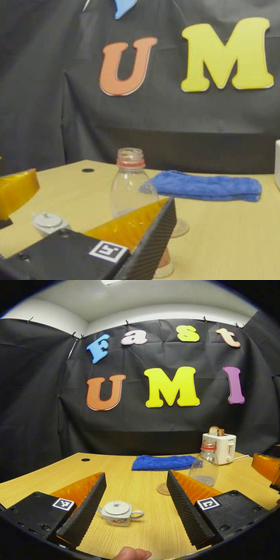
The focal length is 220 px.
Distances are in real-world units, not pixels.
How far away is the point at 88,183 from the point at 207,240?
0.50 metres

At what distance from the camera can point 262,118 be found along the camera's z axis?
2.086ft

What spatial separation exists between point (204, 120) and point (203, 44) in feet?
1.16

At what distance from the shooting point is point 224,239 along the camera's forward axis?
36.2 cm

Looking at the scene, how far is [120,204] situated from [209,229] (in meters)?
0.27

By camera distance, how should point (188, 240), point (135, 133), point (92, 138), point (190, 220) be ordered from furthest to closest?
point (92, 138), point (135, 133), point (190, 220), point (188, 240)

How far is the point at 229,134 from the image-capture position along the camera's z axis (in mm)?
717

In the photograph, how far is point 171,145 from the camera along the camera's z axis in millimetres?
865

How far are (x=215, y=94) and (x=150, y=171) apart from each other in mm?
452

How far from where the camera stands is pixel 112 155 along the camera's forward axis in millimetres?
1090

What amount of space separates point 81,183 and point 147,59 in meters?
0.67

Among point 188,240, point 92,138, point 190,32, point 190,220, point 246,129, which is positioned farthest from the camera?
point 92,138

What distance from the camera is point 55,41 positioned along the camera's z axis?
1.21 meters

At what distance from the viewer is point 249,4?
0.62 m

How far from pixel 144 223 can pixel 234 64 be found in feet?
2.46

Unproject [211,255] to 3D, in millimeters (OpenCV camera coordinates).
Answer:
(97, 238, 318)

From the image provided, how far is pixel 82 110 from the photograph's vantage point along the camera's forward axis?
1.19m

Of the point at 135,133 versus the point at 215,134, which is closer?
the point at 215,134

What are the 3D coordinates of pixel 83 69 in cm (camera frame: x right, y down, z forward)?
(-37.2, -44.2, 121.2)

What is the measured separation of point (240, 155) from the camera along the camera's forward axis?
0.72 metres

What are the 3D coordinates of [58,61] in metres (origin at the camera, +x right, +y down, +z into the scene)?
(-0.578, -0.509, 1.242)

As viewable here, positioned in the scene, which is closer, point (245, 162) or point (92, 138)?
point (245, 162)

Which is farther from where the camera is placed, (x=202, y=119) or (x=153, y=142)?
(x=153, y=142)
